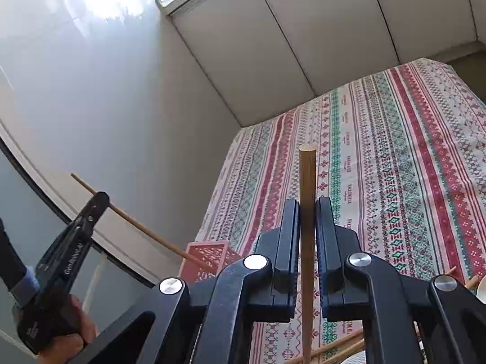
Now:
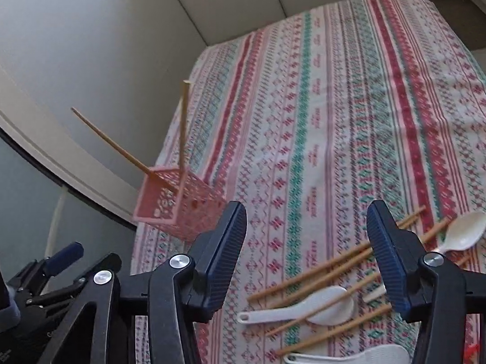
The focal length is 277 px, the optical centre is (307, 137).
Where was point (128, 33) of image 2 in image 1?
[164, 113]
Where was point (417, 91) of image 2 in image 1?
[442, 158]
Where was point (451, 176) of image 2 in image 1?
[479, 235]
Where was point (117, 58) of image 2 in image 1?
[154, 137]
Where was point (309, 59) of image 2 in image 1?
[339, 137]
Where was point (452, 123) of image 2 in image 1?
[476, 183]
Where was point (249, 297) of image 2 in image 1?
[287, 362]
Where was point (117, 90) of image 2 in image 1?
[155, 167]
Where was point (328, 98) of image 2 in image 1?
[359, 174]
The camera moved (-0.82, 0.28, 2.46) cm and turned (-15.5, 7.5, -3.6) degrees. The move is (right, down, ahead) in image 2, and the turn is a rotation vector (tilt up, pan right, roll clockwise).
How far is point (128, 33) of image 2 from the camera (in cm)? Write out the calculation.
Same point in image 1: (164, 113)
Lens distortion: too large to triangulate
Depth by eye ≈ 70.1 cm
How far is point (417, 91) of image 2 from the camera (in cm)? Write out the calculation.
Same point in image 1: (442, 158)
Lens distortion: too large to triangulate
Depth by eye ≈ 40.2 cm
